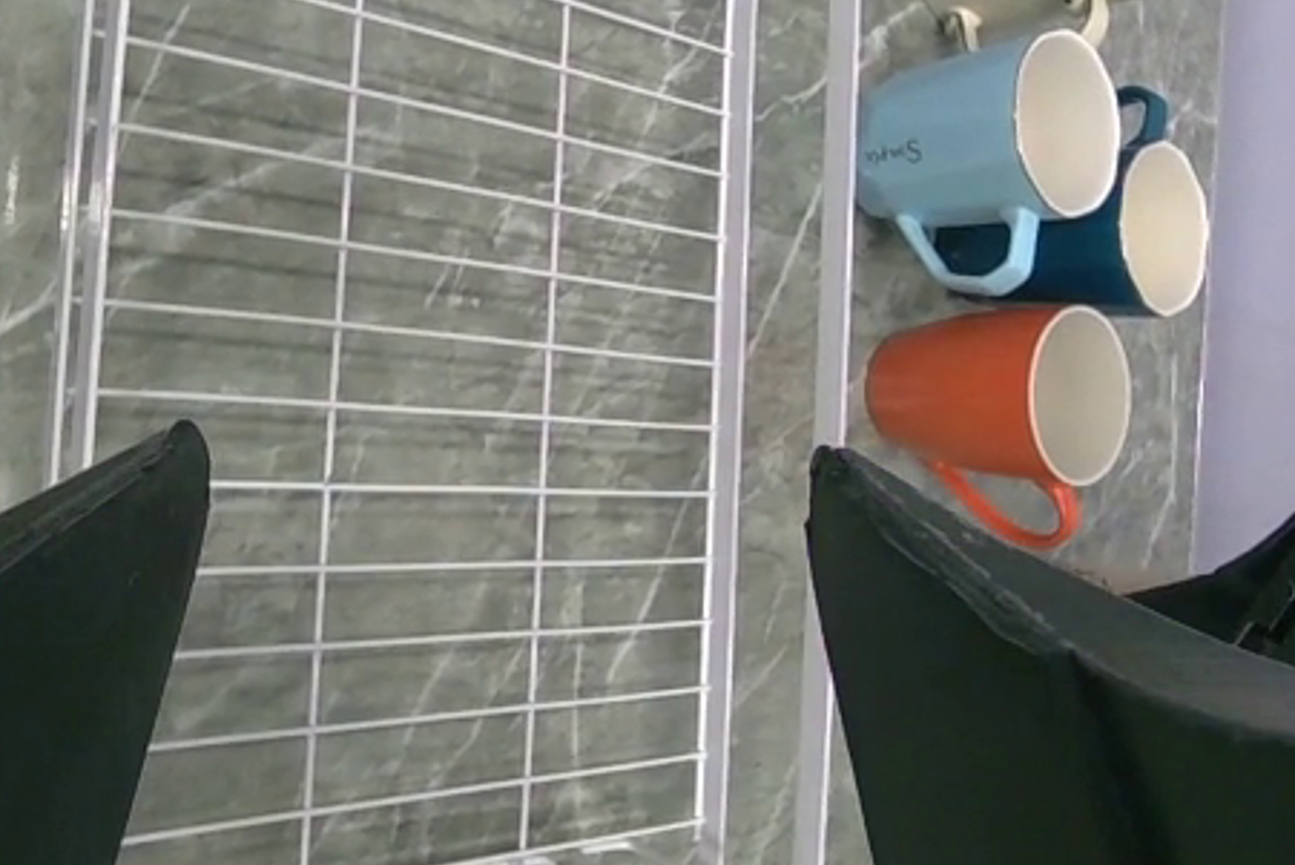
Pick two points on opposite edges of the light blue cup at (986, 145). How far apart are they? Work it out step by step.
True size ≈ 10.6 cm
Edge pixels: (960, 55), (1026, 281)
Apparent size = √((1026 − 960)² + (281 − 55)²) = 235 px
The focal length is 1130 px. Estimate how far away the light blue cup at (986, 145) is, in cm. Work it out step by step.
Depth = focal length × true size / apparent size = 1130 × 10.6 / 235 = 51.0 cm
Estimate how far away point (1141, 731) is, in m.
0.065
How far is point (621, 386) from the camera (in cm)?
49.1
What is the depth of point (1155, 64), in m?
0.752
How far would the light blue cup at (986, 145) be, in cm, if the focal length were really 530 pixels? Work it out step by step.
Depth = focal length × true size / apparent size = 530 × 10.6 / 235 = 23.9 cm
